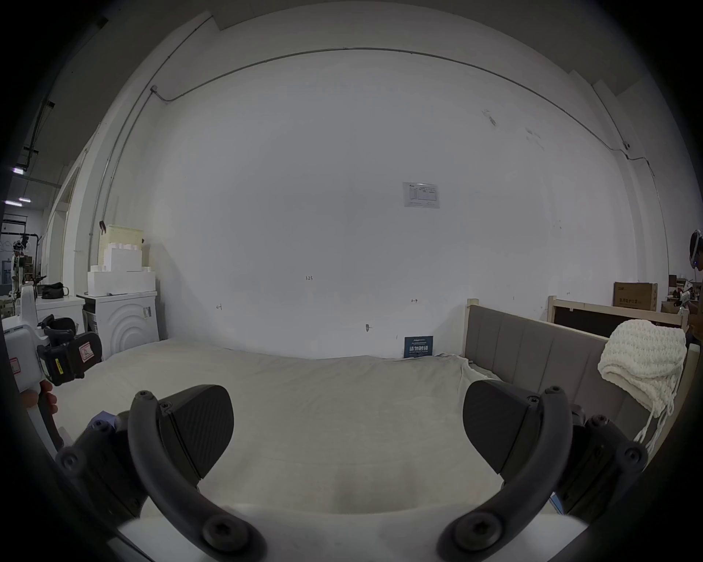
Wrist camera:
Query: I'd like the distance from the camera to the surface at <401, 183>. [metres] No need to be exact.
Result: 1.16 metres
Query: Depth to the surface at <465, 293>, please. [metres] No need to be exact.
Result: 1.15 metres
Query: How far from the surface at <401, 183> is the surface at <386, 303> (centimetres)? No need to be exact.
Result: 73 centimetres
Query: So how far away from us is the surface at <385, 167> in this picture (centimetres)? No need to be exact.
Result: 116 centimetres
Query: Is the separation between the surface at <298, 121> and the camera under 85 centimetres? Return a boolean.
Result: false
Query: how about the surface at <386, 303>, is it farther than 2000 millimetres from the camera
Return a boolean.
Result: false
